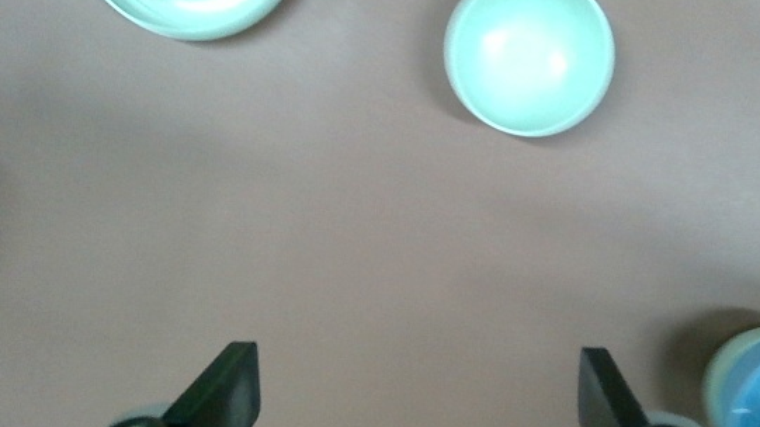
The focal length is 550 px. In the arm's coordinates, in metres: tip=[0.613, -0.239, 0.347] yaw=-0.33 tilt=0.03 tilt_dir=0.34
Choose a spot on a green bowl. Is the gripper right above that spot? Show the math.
Green bowl: at (725, 384)
Where the gripper would land: (435, 210)
Gap right in the image: about 0.249 m
Gap up in the image: about -0.150 m
Image right, in the arm's axes = (cos(yaw), sin(yaw)) = (cos(-0.33), sin(-0.33)) = (0.946, -0.324)
Image up, in the arm's axes = (-sin(yaw), cos(yaw)) = (0.324, 0.946)
Move = gap right * image right + gap up * image up = 0.249 * (0.946, -0.324) + (-0.150) * (0.324, 0.946) = (0.187, -0.223) m
Goal = tip + move = (0.613, -0.239) + (0.187, -0.223) = (0.800, -0.462) m
Length of the move = sqrt(0.187^2 + (-0.223)^2) = 0.291 m
Lined up (within 0.02 m)? 0.291 >= 0.02, so no
